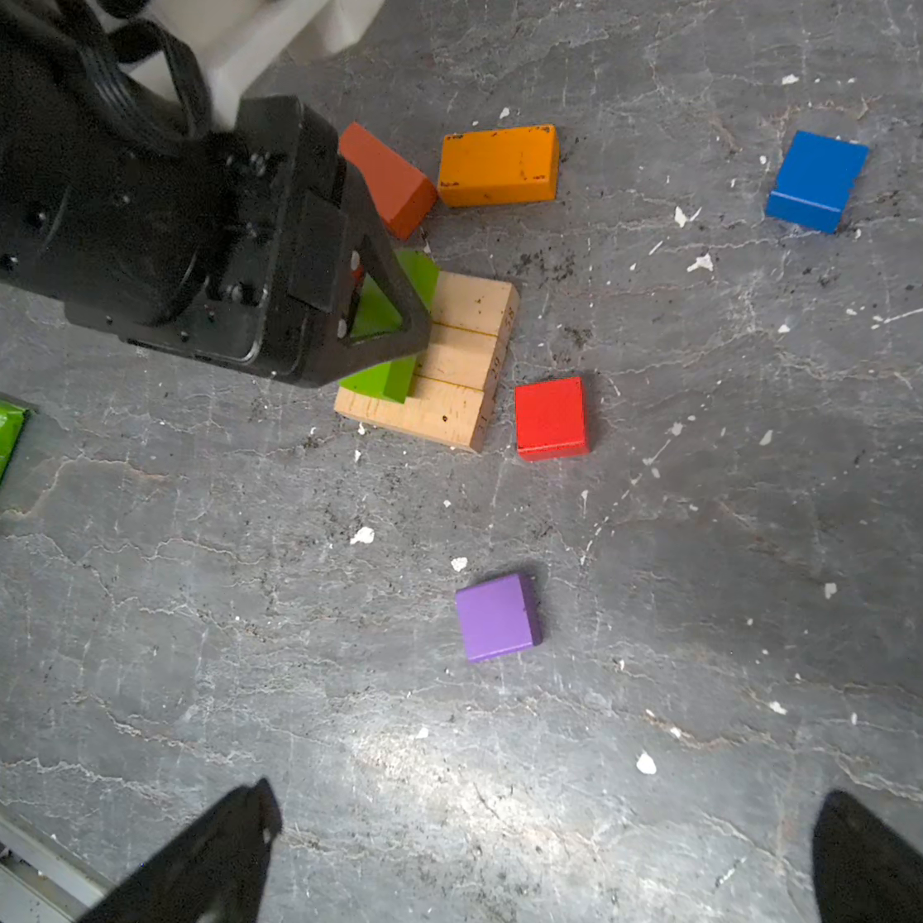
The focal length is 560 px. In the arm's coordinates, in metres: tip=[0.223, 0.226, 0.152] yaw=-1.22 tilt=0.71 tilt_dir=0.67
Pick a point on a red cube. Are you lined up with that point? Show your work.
Red cube: pixel (551, 404)
Where the gripper would land if lowered straight down: (624, 700)
Error right in the image ≈ -0.027 m
Error up in the image ≈ 0.116 m
Image right, in the arm's axes = (cos(yaw), sin(yaw)) = (cos(-1.22), sin(-1.22)) = (0.344, -0.939)
Image up, in the arm's axes = (-sin(yaw), cos(yaw)) = (0.939, 0.344)
Move = error right · image right + error up · image up = -0.027 · (0.344, -0.939) + 0.116 · (0.939, 0.344) = (0.100, 0.065) m
Goal = tip + move = (0.223, 0.226) + (0.100, 0.065) = (0.323, 0.291) m
Length of the move = √(0.100² + 0.065²) = 0.119 m
Lined up (within 0.02 m)? 0.119 ≥ 0.02, so no
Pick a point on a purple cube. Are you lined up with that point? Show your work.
Purple cube: pixel (495, 608)
Where the gripper would land if lowered straight down: (624, 700)
Error right in the image ≈ -0.052 m
Error up in the image ≈ 0.035 m
Image right, in the arm's axes = (cos(yaw), sin(yaw)) = (cos(-1.22), sin(-1.22)) = (0.344, -0.939)
Image up, in the arm's axes = (-sin(yaw), cos(yaw)) = (0.939, 0.344)
Move = error right · image right + error up · image up = -0.052 · (0.344, -0.939) + 0.035 · (0.939, 0.344) = (0.015, 0.061) m
Goal = tip + move = (0.223, 0.226) + (0.015, 0.061) = (0.238, 0.287) m
Length of the move = √(0.015² + 0.061²) = 0.063 m
Lined up (within 0.02 m)? 0.063 ≥ 0.02, so no
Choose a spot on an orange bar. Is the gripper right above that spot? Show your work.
Orange bar: pixel (501, 167)
Where the gripper would land if lowered straight down: (624, 700)
Error right in the image ≈ -0.051 m
Error up in the image ≈ 0.231 m
Image right, in the arm's axes = (cos(yaw), sin(yaw)) = (cos(-1.22), sin(-1.22)) = (0.344, -0.939)
Image up, in the arm's axes = (-sin(yaw), cos(yaw)) = (0.939, 0.344)
Move = error right · image right + error up · image up = -0.051 · (0.344, -0.939) + 0.231 · (0.939, 0.344) = (0.199, 0.127) m
Goal = tip + move = (0.223, 0.226) + (0.199, 0.127) = (0.422, 0.353) m
Length of the move = √(0.199² + 0.127²) = 0.236 m
Lined up (within 0.02 m)? 0.236 ≥ 0.02, so no
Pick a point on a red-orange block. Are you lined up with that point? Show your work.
Red-orange block: pixel (402, 188)
Where the gripper would land if lowered straight down: (624, 700)
Error right in the image ≈ -0.102 m
Error up in the image ≈ 0.229 m
Image right, in the arm's axes = (cos(yaw), sin(yaw)) = (cos(-1.22), sin(-1.22)) = (0.344, -0.939)
Image up, in the arm's axes = (-sin(yaw), cos(yaw)) = (0.939, 0.344)
Move = error right · image right + error up · image up = -0.102 · (0.344, -0.939) + 0.229 · (0.939, 0.344) = (0.180, 0.175) m
Goal = tip + move = (0.223, 0.226) + (0.180, 0.175) = (0.403, 0.401) m
Length of the move = √(0.180² + 0.175²) = 0.251 m
Lined up (within 0.02 m)? 0.251 ≥ 0.02, so no
